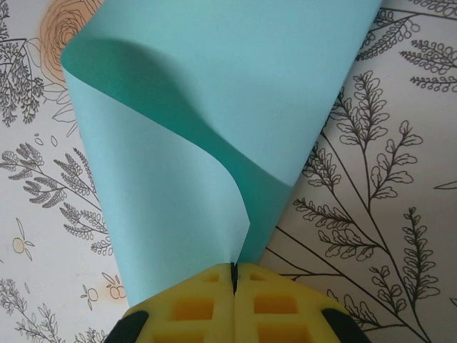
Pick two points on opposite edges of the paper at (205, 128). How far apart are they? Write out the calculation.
Physical size ≈ 8.2 cm
Edges: (89, 161), (337, 92)
Size in pixels = √((337 - 89)² + (161 - 92)²) = 257 px
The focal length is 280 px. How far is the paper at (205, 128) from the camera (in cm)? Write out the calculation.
Depth = focal length · physical size / size in pixels = 280 · 8.2 / 257 = 8.9 cm
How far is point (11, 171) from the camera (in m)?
0.139
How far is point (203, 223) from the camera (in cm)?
9.1
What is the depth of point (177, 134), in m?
0.090
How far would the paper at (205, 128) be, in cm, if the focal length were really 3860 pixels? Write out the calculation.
Depth = focal length · physical size / size in pixels = 3860 · 8.2 / 257 = 123.2 cm
